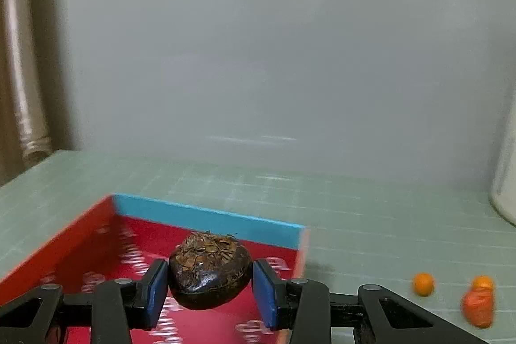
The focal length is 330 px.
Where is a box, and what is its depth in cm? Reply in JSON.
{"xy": [116, 239], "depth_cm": 28.1}
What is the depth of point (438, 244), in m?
0.279
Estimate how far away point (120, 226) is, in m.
0.282
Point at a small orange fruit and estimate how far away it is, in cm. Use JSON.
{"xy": [422, 279], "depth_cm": 22.1}
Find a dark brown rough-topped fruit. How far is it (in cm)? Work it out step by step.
Location: (212, 267)
Edges: (170, 271), (251, 271)
Apparent span = 251 − 170 = 81 px
Real span ≈ 3.1 cm
Distance from the camera = focal length × real span / apparent span = 330 × 3.1 / 81 = 12.6 cm
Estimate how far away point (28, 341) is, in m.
0.062
